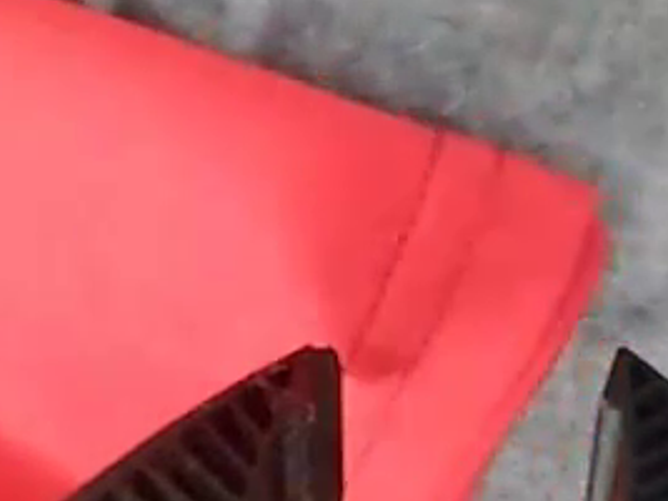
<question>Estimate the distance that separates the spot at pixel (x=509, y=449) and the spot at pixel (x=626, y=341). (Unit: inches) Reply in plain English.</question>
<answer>In the real scene, the spot at pixel (x=509, y=449) and the spot at pixel (x=626, y=341) are separated by 1.0 in, point to point.</answer>
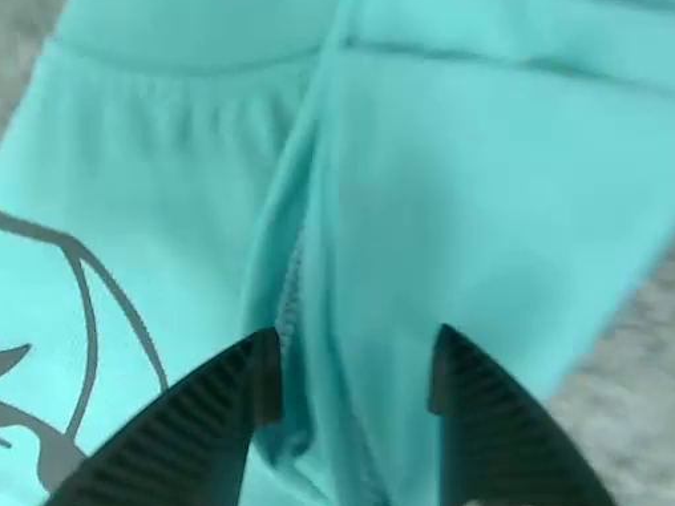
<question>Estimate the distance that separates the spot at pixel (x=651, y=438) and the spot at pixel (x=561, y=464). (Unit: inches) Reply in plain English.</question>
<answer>In the real scene, the spot at pixel (x=651, y=438) and the spot at pixel (x=561, y=464) are separated by 3.1 in, point to point.</answer>
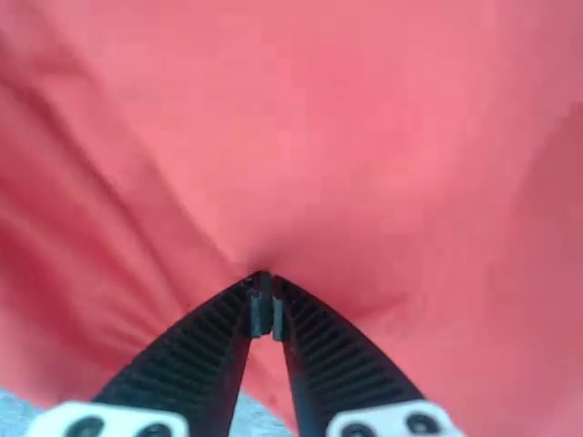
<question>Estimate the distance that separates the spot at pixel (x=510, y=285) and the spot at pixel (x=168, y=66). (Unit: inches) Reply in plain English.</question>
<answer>In the real scene, the spot at pixel (x=510, y=285) and the spot at pixel (x=168, y=66) are separated by 5.3 in, point to point.</answer>
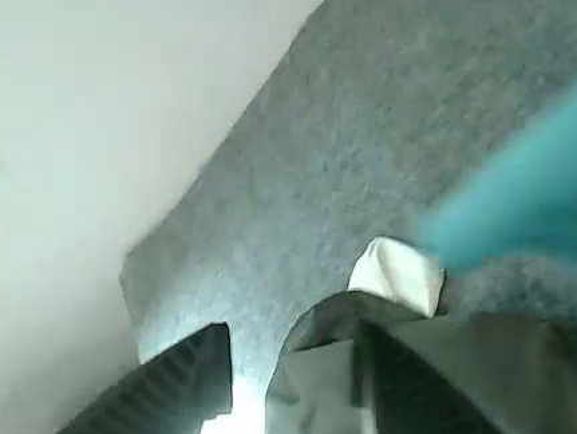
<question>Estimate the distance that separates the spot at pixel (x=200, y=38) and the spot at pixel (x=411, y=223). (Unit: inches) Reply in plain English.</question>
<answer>In the real scene, the spot at pixel (x=200, y=38) and the spot at pixel (x=411, y=223) are separated by 11.4 in, point to point.</answer>
